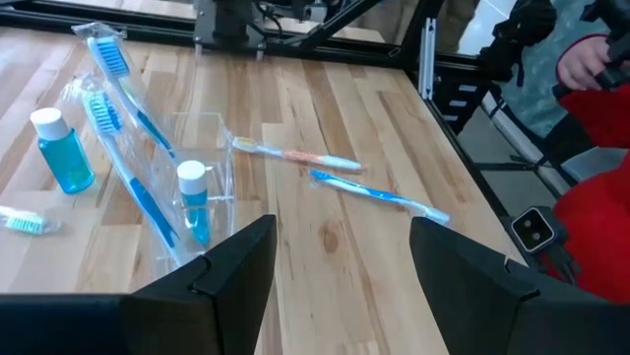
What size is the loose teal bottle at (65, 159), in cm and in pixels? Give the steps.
Real size ≈ 9.2 cm
Edges: (42, 108), (80, 191)
Size in the image = √((80 - 42)² + (191 - 108)²) = 91 px
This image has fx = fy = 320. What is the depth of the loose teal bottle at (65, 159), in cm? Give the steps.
Depth = focal length · real size / size in the image = 320 · 9.2 / 91 = 32.4 cm
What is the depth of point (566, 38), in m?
2.000
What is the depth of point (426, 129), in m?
0.555
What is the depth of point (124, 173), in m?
0.230
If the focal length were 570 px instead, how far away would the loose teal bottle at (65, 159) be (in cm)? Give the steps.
Depth = focal length · real size / size in the image = 570 · 9.2 / 91 = 57.6 cm
